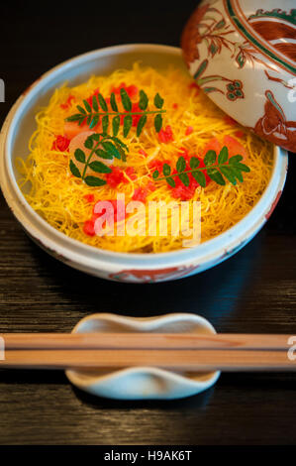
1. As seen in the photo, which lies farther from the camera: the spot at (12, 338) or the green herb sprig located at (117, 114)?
green herb sprig located at (117, 114)
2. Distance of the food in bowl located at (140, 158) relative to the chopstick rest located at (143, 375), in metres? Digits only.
0.11
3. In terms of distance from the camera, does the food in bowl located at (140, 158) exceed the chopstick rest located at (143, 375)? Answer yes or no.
Yes
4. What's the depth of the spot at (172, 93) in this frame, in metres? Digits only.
0.37
